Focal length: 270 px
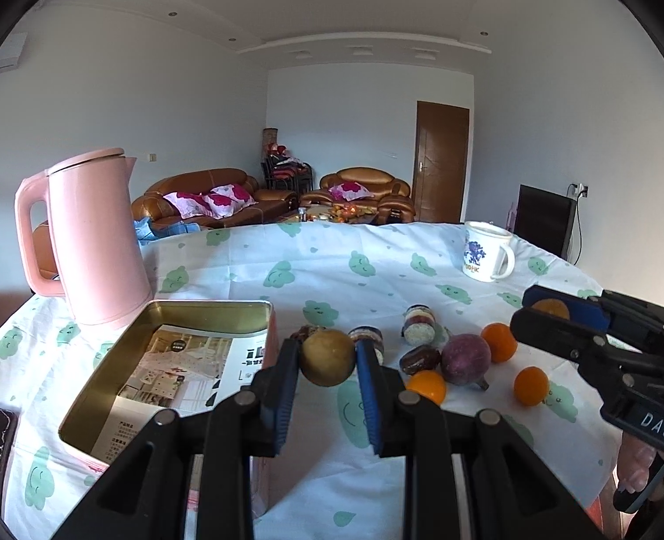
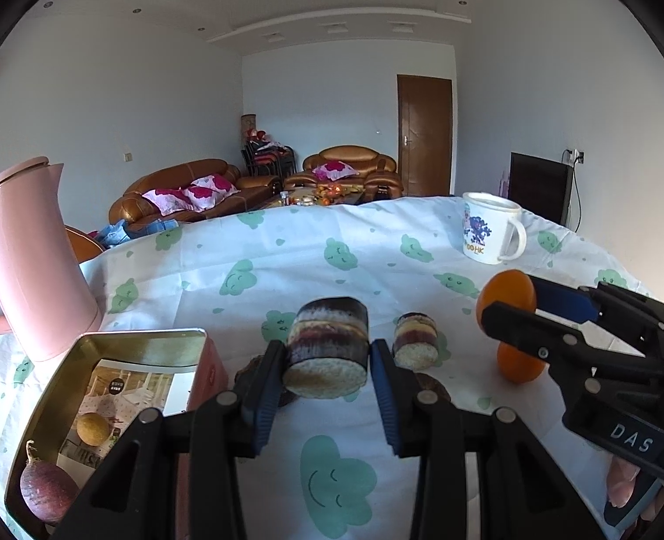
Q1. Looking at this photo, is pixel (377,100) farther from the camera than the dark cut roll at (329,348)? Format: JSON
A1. {"answer": true}

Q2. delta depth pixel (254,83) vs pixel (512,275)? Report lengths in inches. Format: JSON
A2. {"answer_in": 140.2}

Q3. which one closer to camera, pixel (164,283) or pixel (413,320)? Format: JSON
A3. {"answer": "pixel (413,320)"}

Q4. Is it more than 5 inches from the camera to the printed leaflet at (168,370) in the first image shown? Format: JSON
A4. {"answer": true}

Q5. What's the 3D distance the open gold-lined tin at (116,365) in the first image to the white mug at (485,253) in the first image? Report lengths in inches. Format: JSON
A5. {"answer_in": 21.7}

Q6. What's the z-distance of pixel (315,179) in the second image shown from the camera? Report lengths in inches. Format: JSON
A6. {"answer_in": 128.8}

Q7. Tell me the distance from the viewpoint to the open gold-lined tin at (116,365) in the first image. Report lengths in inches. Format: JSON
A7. {"answer_in": 6.9}

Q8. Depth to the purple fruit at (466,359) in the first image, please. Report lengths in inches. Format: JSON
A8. {"answer_in": 8.0}

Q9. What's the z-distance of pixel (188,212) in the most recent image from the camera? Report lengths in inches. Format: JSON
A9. {"answer_in": 78.7}

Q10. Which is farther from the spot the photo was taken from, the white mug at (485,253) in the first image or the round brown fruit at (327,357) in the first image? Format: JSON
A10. {"answer": "white mug"}

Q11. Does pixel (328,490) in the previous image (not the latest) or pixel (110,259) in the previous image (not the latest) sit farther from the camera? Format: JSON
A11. {"answer": "pixel (110,259) in the previous image (not the latest)"}

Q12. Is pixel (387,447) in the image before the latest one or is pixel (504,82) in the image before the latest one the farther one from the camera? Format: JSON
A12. {"answer": "pixel (504,82) in the image before the latest one"}

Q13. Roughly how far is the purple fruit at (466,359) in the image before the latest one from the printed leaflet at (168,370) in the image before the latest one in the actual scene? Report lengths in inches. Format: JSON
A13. {"answer_in": 11.0}

